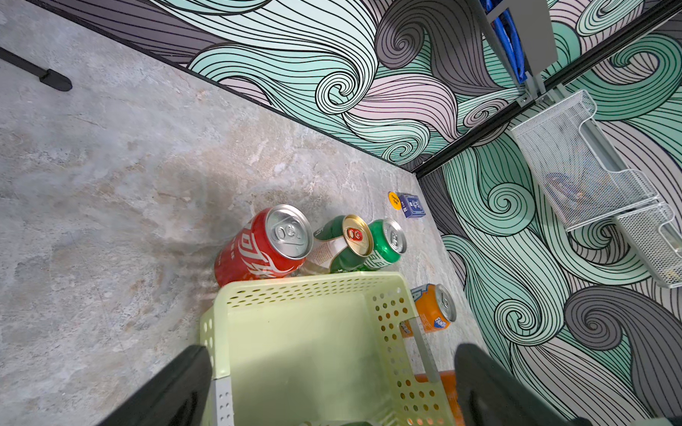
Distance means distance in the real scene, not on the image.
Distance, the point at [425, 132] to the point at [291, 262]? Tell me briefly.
Best guess: 66.9cm.
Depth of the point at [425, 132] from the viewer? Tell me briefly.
Depth: 77.5cm.
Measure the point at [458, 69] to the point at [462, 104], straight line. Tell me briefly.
Somewhere around 13.2cm.
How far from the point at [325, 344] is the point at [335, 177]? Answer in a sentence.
I'd say 31.4cm.
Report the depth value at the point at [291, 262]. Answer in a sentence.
The point at [291, 262] sits about 23.9cm away.
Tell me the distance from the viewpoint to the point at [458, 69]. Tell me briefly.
About 60.1cm.
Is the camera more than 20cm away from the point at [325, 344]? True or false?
true
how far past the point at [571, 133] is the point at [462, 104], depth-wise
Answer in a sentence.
The gap is 9.8cm.
